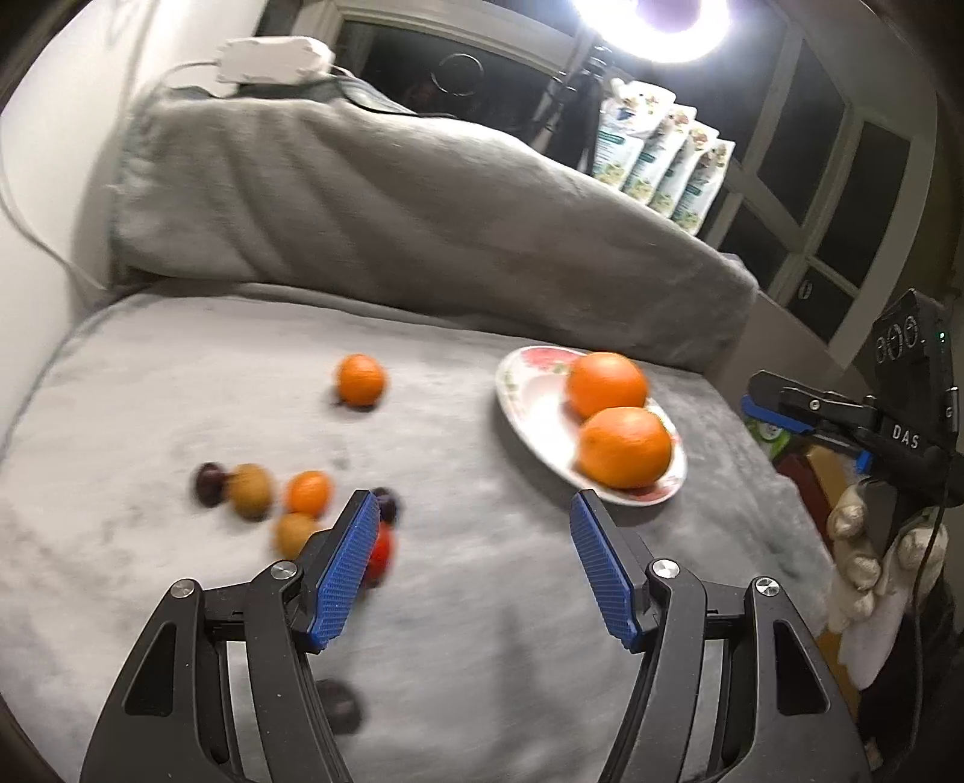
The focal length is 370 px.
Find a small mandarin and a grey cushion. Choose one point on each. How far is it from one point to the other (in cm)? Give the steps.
Small mandarin: pixel (361, 379), depth ≈ 23.9 cm
Grey cushion: pixel (392, 199), depth ≈ 27.8 cm
Difference across the image ≈ 15.7 cm
Depth difference = 27.8 - 23.9 = 3.9 cm
Distance = √(difference across the image² + depth difference²) = √(15.7² + 3.9²) = 16.2 cm
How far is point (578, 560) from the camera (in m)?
0.209
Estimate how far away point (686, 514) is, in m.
0.271
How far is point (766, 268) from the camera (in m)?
1.392
